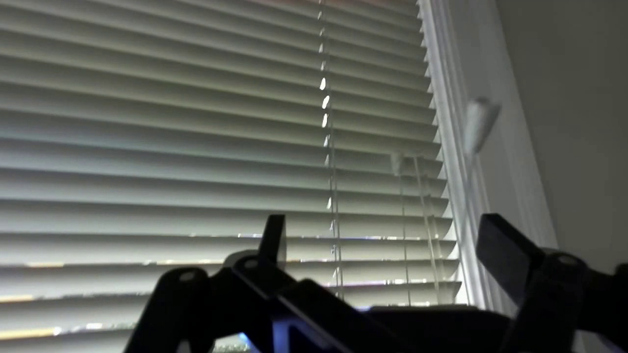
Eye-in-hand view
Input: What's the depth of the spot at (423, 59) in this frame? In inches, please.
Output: around 16.7 inches
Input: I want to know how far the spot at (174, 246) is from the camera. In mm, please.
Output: around 268 millimeters
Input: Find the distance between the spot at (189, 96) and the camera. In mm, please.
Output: around 303 millimeters
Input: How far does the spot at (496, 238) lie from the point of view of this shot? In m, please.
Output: around 0.145 meters
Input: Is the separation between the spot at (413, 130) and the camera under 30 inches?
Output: yes
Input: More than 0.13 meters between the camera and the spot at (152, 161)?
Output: yes
